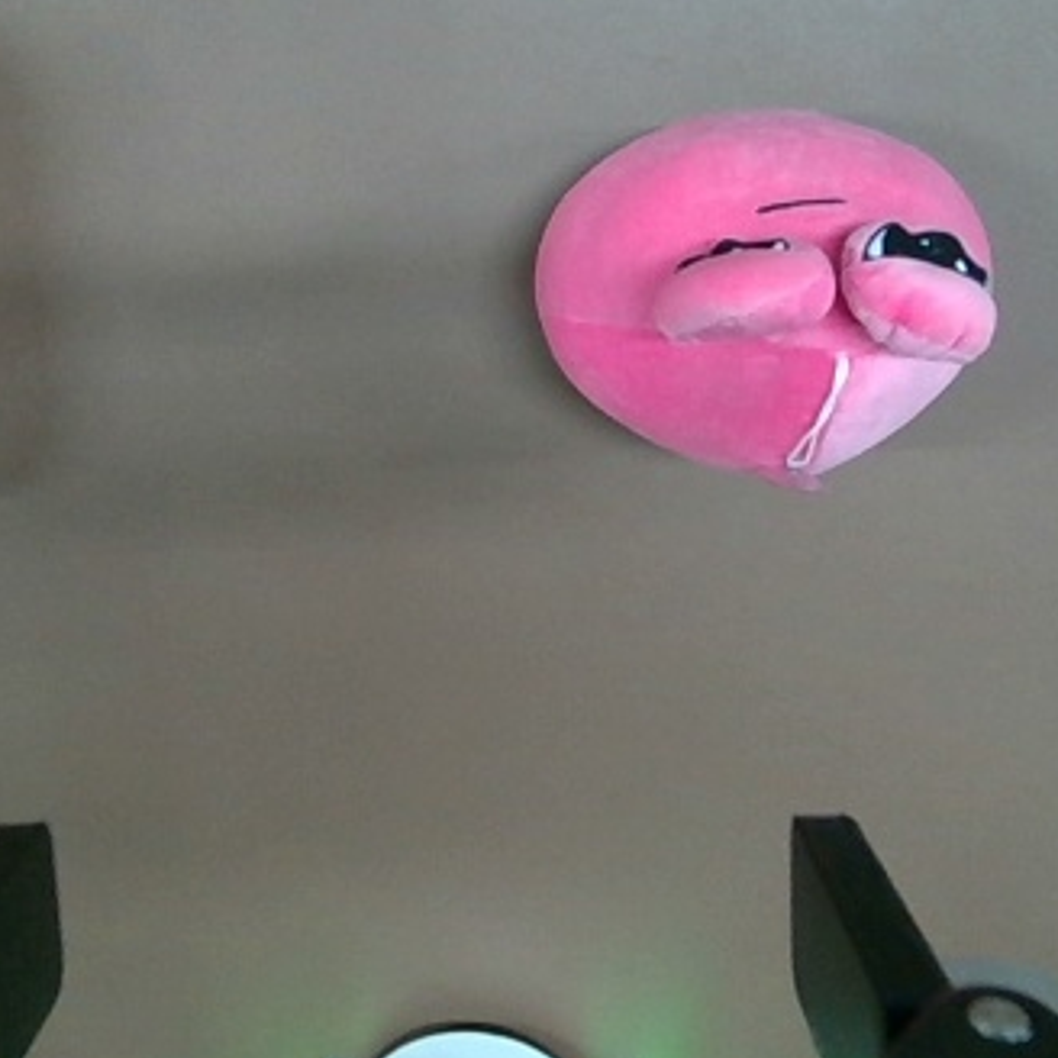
Find the distance between the toy at column 762, row 279 and the camera. Measure in cm.

41.2 centimetres

To pick up the toy at column 762, row 279, how wide is it across? Measure in cm.

16.3 centimetres

